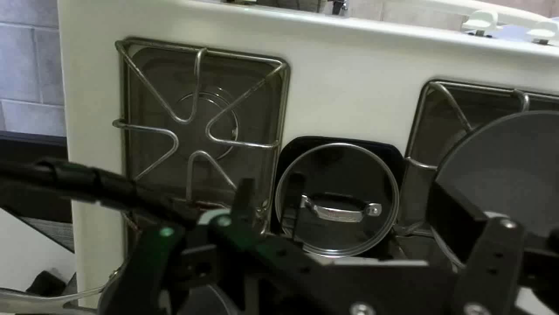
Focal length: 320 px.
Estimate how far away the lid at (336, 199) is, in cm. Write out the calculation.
Real size ≈ 16.7 cm
Edge pixels: (275, 199), (398, 199)
Size in pixels = 398 - 275 = 123 px
Depth = focal length × real size / size in pixels = 320 × 16.7 / 123 = 43.4 cm
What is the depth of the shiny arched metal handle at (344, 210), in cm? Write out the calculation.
Real size ≈ 10.7 cm
Edge pixels: (300, 205), (379, 215)
Size in pixels = √((379 - 300)² + (215 - 205)²) = 80 px
Depth = focal length × real size / size in pixels = 320 × 10.7 / 80 = 42.8 cm
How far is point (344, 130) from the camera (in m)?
0.431
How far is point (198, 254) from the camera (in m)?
0.110
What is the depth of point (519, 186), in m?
0.374
